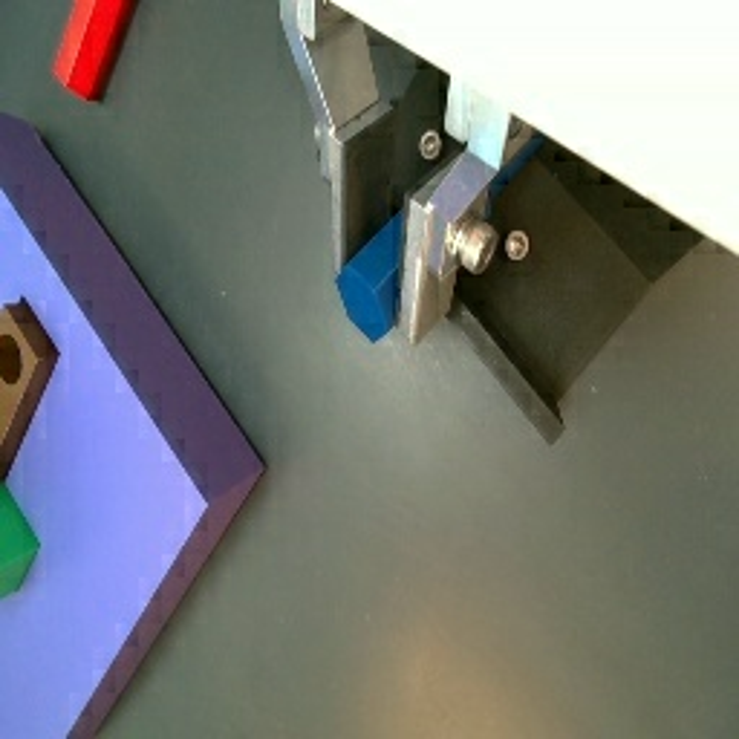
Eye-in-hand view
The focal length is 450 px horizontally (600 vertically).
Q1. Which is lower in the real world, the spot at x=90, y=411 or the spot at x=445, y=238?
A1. spot at x=90, y=411

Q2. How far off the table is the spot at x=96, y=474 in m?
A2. 0.053

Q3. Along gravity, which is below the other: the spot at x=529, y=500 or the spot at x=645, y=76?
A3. spot at x=529, y=500

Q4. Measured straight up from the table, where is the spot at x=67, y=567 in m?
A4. 0.053

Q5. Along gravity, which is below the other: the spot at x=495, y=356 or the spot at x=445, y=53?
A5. spot at x=495, y=356

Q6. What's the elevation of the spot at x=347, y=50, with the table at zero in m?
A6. 0.095

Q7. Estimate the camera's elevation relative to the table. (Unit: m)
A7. 0.216

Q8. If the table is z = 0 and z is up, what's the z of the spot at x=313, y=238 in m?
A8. 0.000

